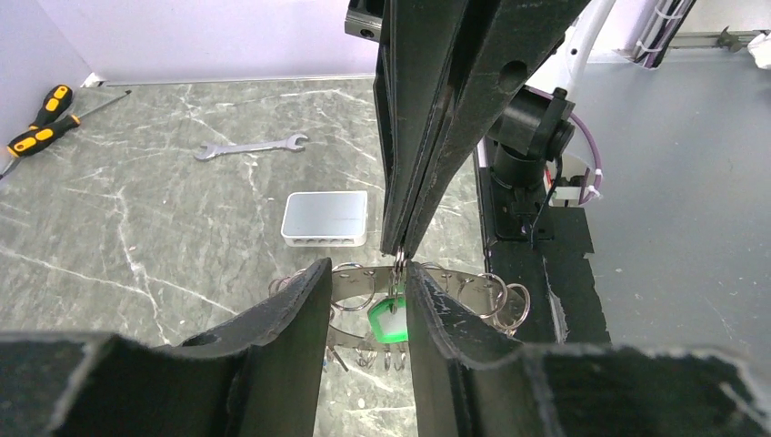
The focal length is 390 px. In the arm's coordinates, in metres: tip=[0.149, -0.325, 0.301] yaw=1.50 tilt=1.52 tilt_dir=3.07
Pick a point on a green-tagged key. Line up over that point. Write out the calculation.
Green-tagged key: pixel (389, 323)
Spot straight below the gripper: (377, 304)
Offset right in the image ≈ 0.006 m
Offset up in the image ≈ -0.008 m
Image right, in the arm's axes = (cos(yaw), sin(yaw)) = (cos(1.50), sin(1.50)) = (0.071, 0.997)
Image up, in the arm's axes = (-sin(yaw), cos(yaw)) = (-0.997, 0.071)
Move = offset right · image right + offset up · image up = 0.006 · (0.071, 0.997) + (-0.008) · (-0.997, 0.071) = (0.008, 0.005) m
New position = tip + move = (0.149, -0.325) + (0.008, 0.005) = (0.157, -0.320) m
Length of the move = √(0.008² + 0.005²) = 0.009 m
Already lined up (within 0.02 m)? 0.009 < 0.02, so yes
